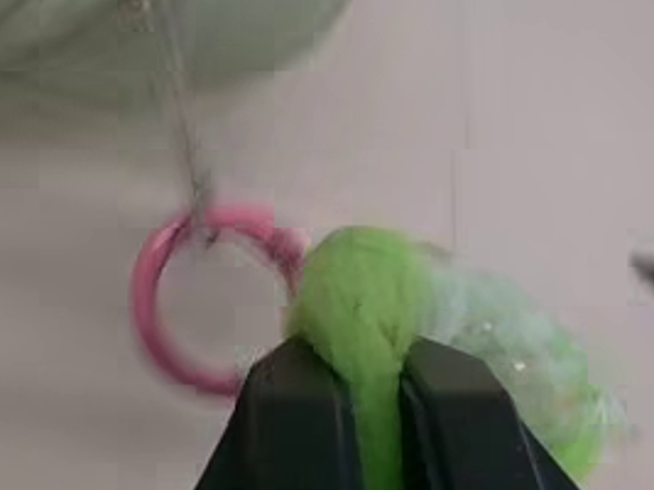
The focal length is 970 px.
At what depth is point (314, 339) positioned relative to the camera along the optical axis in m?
0.090

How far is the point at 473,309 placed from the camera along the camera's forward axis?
0.340 feet

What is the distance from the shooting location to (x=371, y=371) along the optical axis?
86 mm

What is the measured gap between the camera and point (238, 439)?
76mm

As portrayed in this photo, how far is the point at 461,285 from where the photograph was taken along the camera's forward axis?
104 mm

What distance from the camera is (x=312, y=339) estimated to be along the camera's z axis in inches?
3.55

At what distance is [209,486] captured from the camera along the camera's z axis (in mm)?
74
